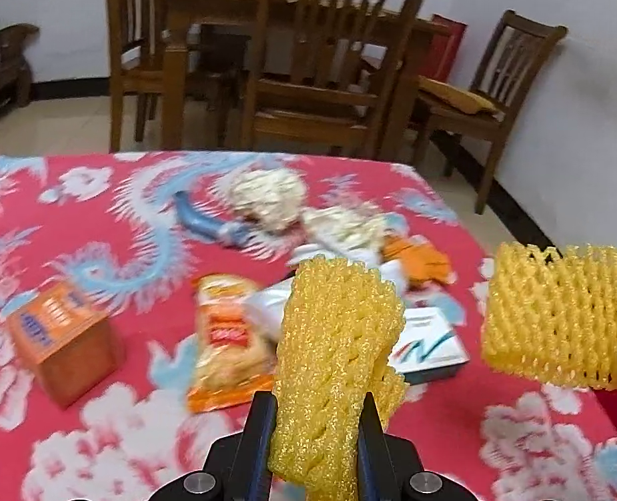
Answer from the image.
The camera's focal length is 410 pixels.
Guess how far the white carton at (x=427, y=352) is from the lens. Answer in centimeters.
Approx. 25.1 cm.
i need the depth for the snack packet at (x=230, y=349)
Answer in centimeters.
Approx. 22.6 cm.
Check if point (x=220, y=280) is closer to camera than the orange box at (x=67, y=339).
No.
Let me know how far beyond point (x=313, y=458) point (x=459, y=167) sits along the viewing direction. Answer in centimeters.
Approx. 197.3 cm.
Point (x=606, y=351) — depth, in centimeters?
Approx. 13.5 cm.
